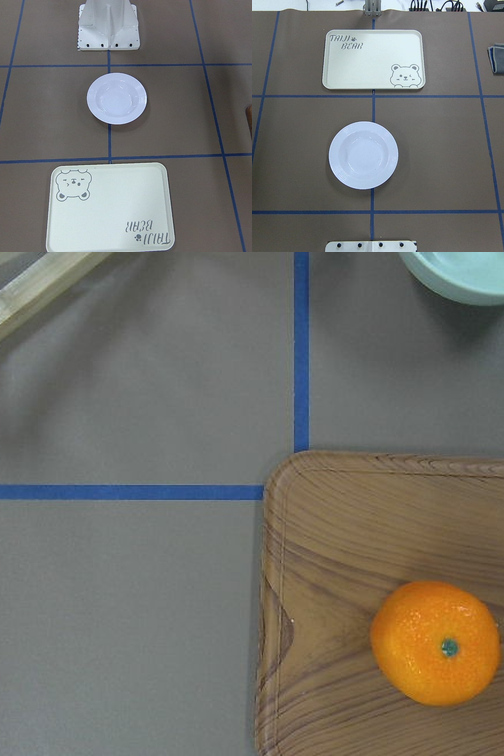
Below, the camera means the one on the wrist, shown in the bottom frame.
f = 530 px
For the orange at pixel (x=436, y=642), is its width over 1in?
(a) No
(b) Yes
b
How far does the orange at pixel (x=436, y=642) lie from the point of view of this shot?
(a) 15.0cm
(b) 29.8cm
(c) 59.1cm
b
